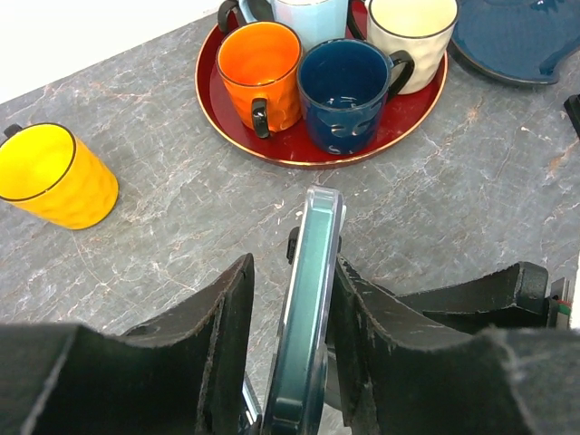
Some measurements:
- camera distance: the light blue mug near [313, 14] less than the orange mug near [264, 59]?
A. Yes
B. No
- A. Yes
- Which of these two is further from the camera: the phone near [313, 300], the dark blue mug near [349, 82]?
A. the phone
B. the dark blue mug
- B. the dark blue mug
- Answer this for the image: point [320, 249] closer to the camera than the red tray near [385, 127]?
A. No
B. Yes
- B. Yes
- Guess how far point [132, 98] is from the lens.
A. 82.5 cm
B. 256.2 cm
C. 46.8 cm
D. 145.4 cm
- C. 46.8 cm
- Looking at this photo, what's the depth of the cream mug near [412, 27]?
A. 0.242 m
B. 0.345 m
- B. 0.345 m
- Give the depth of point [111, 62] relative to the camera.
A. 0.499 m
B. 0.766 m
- A. 0.499 m
